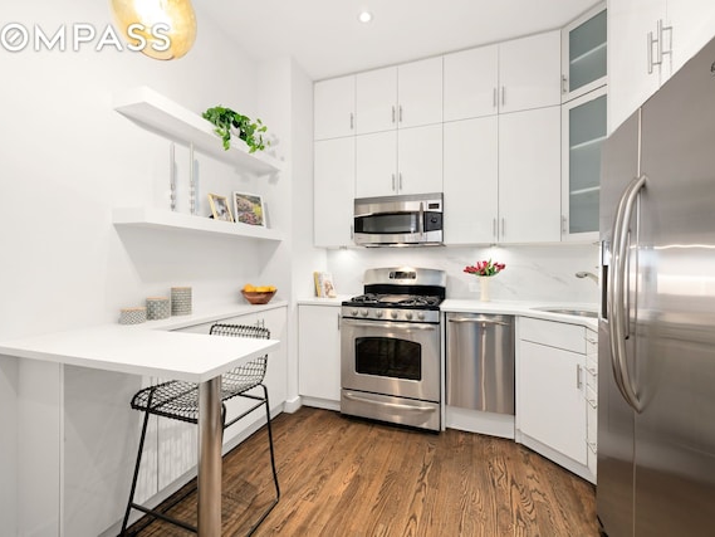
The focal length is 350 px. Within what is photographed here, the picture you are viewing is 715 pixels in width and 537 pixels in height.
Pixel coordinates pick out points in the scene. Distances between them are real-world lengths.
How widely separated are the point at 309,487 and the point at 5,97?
2.27m

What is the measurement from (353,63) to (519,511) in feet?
11.0

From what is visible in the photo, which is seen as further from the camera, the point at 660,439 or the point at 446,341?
the point at 446,341

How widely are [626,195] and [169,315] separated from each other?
2.18 metres

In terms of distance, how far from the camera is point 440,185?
2.94 metres

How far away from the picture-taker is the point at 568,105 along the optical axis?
2.56m

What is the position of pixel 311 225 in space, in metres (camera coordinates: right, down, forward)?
(-0.44, -0.40, 3.28)

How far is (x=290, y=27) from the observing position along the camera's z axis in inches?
102

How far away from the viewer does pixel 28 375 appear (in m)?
1.33

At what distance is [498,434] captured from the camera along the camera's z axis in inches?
99.1

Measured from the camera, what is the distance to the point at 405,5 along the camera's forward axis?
239 cm

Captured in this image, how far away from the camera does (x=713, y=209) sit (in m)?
0.83

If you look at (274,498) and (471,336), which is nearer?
(274,498)

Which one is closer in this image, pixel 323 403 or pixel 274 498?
pixel 274 498

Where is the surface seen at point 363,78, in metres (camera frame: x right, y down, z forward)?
(0.05, -1.70, 3.15)

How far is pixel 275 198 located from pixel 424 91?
155 centimetres

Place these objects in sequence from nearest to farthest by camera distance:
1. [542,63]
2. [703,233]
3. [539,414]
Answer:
[703,233]
[539,414]
[542,63]

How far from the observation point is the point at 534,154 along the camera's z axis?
269cm

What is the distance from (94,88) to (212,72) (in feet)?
3.36

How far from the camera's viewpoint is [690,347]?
0.91 m

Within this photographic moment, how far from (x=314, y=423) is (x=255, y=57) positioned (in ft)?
10.0

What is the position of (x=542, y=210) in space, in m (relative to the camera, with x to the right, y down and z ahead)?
(1.38, -0.43, 2.67)

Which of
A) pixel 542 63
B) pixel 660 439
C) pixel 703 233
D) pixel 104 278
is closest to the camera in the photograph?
pixel 703 233
